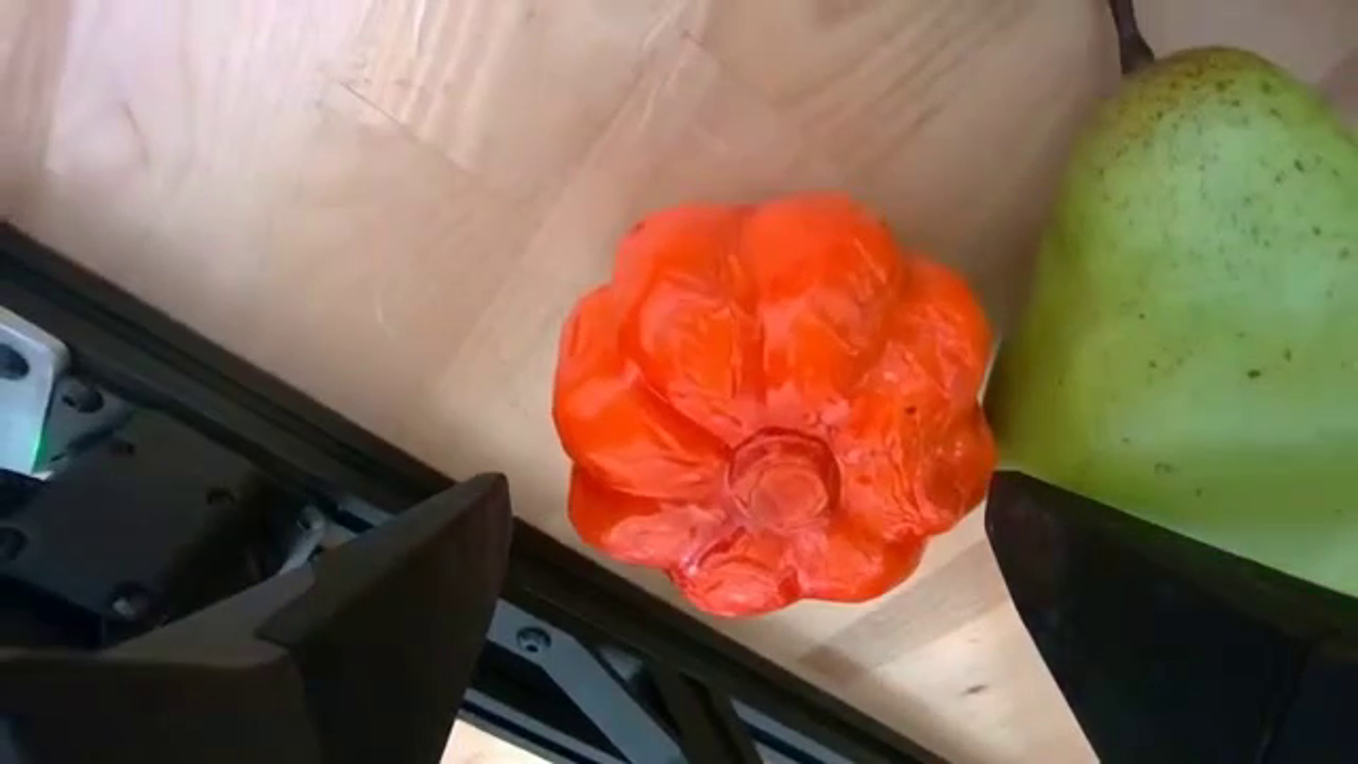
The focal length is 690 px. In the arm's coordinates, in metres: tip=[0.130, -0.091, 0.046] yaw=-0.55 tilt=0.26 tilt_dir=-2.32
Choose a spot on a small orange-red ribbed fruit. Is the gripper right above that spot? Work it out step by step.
Small orange-red ribbed fruit: at (775, 404)
Going straight down, the gripper lands at: (748, 508)
Gap right in the image: about 0.003 m
Gap up in the image: about 0.023 m
Image right, in the arm's axes = (cos(yaw), sin(yaw)) = (cos(-0.55), sin(-0.55)) = (0.853, -0.523)
Image up, in the arm's axes = (-sin(yaw), cos(yaw)) = (0.523, 0.853)
Move = gap right * image right + gap up * image up = 0.003 * (0.853, -0.523) + 0.023 * (0.523, 0.853) = (0.015, 0.018) m
New position = tip + move = (0.130, -0.091) + (0.015, 0.018) = (0.145, -0.073) m
Distance to move = sqrt(0.015^2 + 0.018^2) = 0.023 m
Lined up (within 0.02 m)? 0.023 >= 0.02, so no
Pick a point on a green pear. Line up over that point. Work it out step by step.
Green pear: at (1210, 319)
Going straight down, the gripper lands at: (748, 508)
Gap right in the image: about 0.062 m
Gap up in the image: about 0.033 m
Image right, in the arm's axes = (cos(yaw), sin(yaw)) = (cos(-0.55), sin(-0.55)) = (0.853, -0.523)
Image up, in the arm's axes = (-sin(yaw), cos(yaw)) = (0.523, 0.853)
Move = gap right * image right + gap up * image up = 0.062 * (0.853, -0.523) + 0.033 * (0.523, 0.853) = (0.070, -0.004) m
New position = tip + move = (0.130, -0.091) + (0.070, -0.004) = (0.200, -0.095) m
Distance to move = sqrt(0.070^2 + (-0.004)^2) = 0.070 m
Already lined up (within 0.02 m)? 0.070 >= 0.02, so no
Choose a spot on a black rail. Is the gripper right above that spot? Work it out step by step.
Black rail: at (192, 361)
Going straight down, the gripper lands at: (748, 508)
Gap right in the image: about -0.130 m
Gap up in the image: about -0.007 m (as if seen from straight overhead; perspective puts the point's pixel above the landing spot)
Image right, in the arm's axes = (cos(yaw), sin(yaw)) = (cos(-0.55), sin(-0.55)) = (0.853, -0.523)
Image up, in the arm's axes = (-sin(yaw), cos(yaw)) = (0.523, 0.853)
Move = gap right * image right + gap up * image up = -0.130 * (0.853, -0.523) + (-0.007) * (0.523, 0.853) = (-0.115, 0.062) m
New position = tip + move = (0.130, -0.091) + (-0.115, 0.062) = (0.015, -0.029) m
Distance to move = sqrt((-0.115)^2 + 0.062^2) = 0.131 m
Lined up (within 0.02 m)? 0.131 >= 0.02, so no
